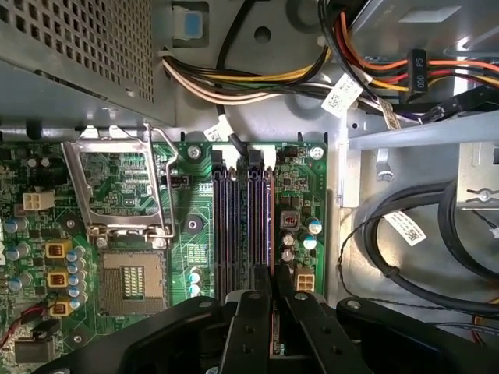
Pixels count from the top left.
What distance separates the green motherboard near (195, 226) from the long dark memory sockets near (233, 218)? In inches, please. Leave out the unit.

1.1

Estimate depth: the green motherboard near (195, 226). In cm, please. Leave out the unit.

18.6

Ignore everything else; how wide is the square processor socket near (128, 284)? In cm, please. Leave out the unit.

4.0

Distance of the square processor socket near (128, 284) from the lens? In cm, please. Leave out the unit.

18.9

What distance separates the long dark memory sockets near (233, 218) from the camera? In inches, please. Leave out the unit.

6.8

